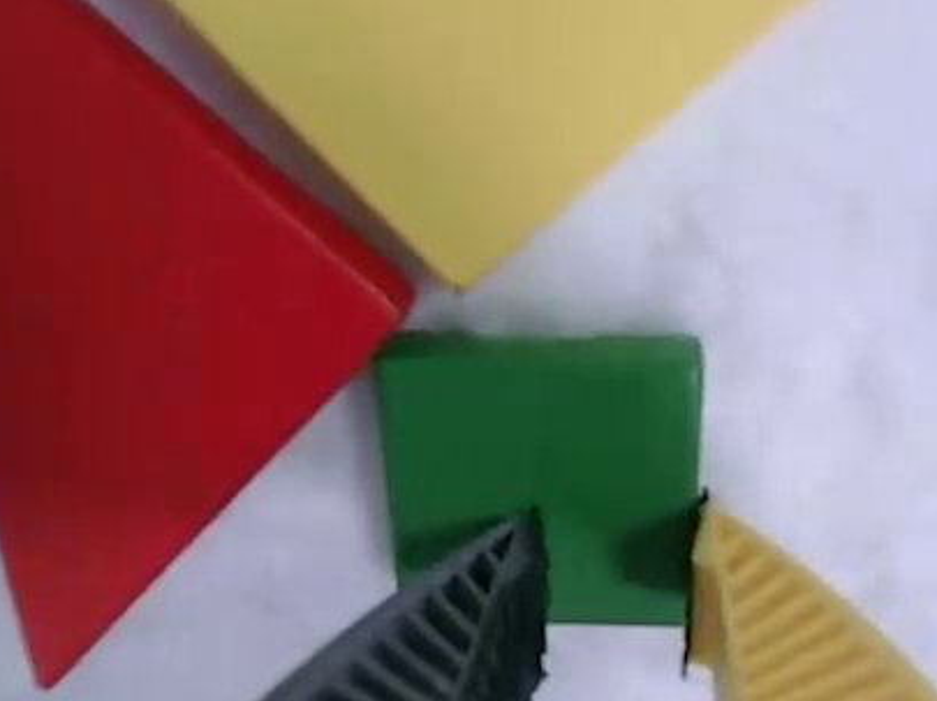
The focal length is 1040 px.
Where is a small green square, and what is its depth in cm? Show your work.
Location: (540, 438)
Edge pixels: (385, 475), (700, 481)
Apparent span = sqrt((700 - 385)^2 + (481 - 475)^2) = 315 px
Physical span ≈ 3.6 cm
Distance from the camera = focal length * physical span / apparent span = 1040 * 3.6 / 315 = 11.9 cm
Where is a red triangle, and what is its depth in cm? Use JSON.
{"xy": [100, 322], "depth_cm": 11.4}
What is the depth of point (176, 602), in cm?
13.2
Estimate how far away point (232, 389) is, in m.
0.116
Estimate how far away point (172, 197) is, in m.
0.108
